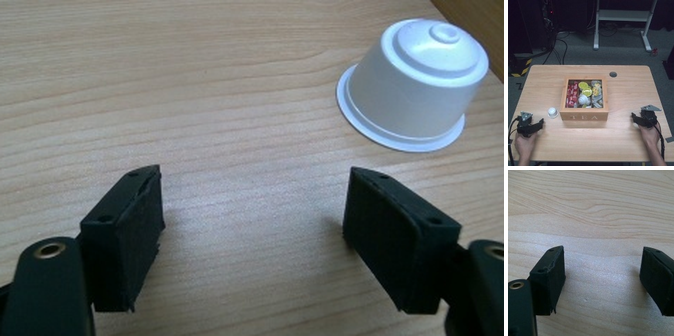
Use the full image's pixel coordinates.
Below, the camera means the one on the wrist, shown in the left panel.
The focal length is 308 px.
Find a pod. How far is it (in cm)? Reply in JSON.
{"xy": [414, 85], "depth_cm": 10.9}
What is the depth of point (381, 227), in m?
0.075
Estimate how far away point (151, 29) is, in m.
0.162
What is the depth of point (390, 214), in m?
0.072
